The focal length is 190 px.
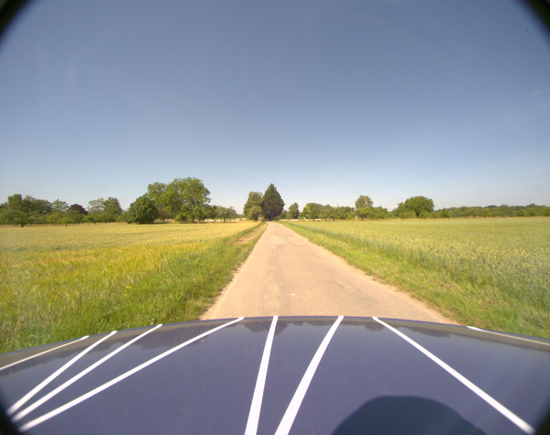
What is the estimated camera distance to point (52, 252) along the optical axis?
1155cm

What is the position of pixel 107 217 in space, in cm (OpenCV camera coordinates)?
(-5898, -87, 6777)

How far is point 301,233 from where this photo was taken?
19723 millimetres

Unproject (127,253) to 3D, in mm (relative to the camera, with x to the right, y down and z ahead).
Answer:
(-7300, 1668, 9497)

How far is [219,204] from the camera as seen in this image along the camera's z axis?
6200cm

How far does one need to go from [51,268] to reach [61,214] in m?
88.0

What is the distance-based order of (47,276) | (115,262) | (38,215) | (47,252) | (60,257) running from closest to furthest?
(47,276), (115,262), (60,257), (47,252), (38,215)

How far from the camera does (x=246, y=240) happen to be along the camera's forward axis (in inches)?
547

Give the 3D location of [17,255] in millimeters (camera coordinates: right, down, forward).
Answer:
(-13280, 1855, 9932)

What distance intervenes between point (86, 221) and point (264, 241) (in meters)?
84.7

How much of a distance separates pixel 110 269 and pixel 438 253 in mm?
10155

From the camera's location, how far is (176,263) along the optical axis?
19.6ft

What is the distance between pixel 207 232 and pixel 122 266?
565 inches

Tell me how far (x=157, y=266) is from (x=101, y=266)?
280cm

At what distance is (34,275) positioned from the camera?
6.12 m

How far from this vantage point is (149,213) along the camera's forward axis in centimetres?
5231

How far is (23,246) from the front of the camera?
41.4 ft

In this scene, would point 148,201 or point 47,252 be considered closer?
point 47,252

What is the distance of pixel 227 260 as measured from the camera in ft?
21.9

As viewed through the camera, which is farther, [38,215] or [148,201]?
[38,215]

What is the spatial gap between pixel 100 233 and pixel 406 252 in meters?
31.4

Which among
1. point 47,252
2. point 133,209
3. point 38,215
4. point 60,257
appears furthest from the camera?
point 38,215

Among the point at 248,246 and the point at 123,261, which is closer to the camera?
the point at 123,261
